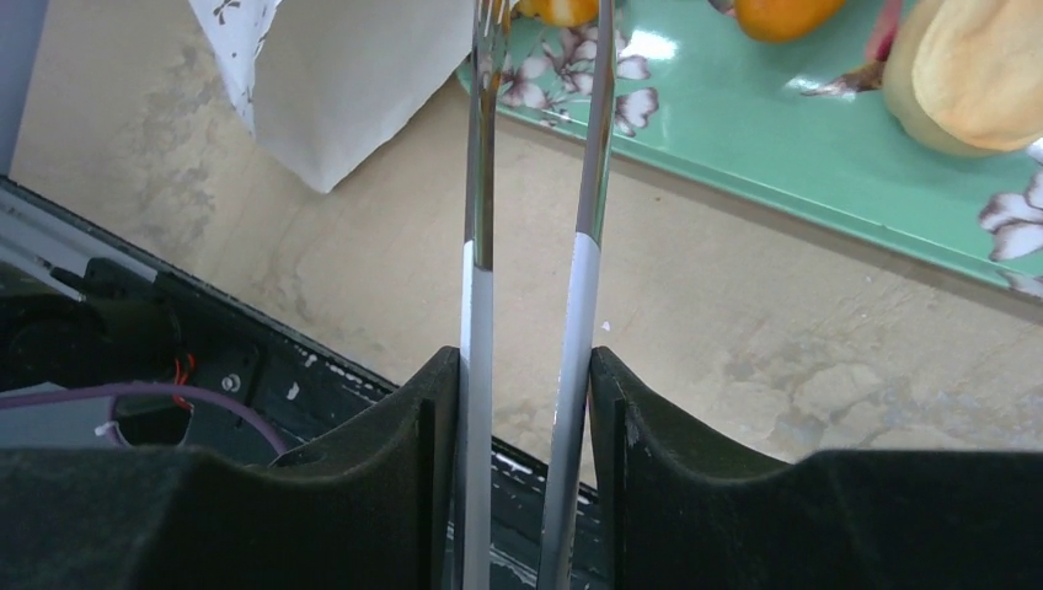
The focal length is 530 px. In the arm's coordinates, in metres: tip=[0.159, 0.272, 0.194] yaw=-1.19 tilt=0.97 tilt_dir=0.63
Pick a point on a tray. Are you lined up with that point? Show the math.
Tray: at (744, 113)
Where the gripper would land if it went straight down: (631, 335)
Gap right in the picture ≈ 0.065 m
Gap up in the picture ≈ 0.125 m
Picture right, in the arm's axes = (cos(yaw), sin(yaw)) = (cos(-1.19), sin(-1.19)) = (0.372, -0.928)
Picture up, in the arm's axes = (-sin(yaw), cos(yaw)) = (0.928, 0.372)
Move = gap right * picture right + gap up * picture up = 0.065 * (0.372, -0.928) + 0.125 * (0.928, 0.372) = (0.140, -0.014) m
Goal = tip + move = (0.159, 0.272) + (0.140, -0.014) = (0.299, 0.258) m
Length of the move = sqrt(0.140^2 + (-0.014)^2) = 0.141 m
Lined up (within 0.02 m)? 0.141 >= 0.02, so no
